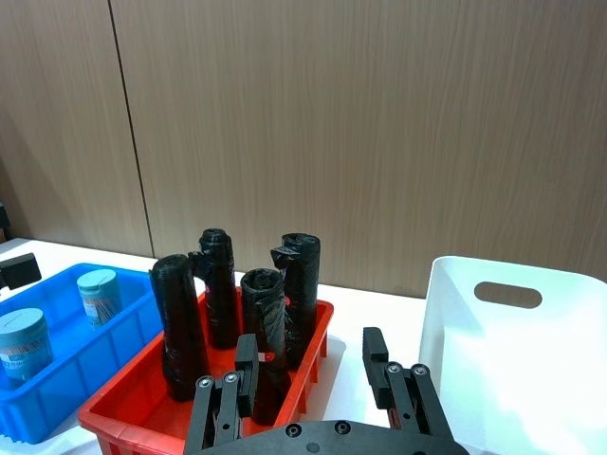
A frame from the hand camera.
> Teleop here, how wide is the black roll at pixel 184,354 so I can set the jaws?
1) 1.5 inches 2) 0.7 inches 3) 6.3 inches 4) 3.0 inches
1) 1.5 inches
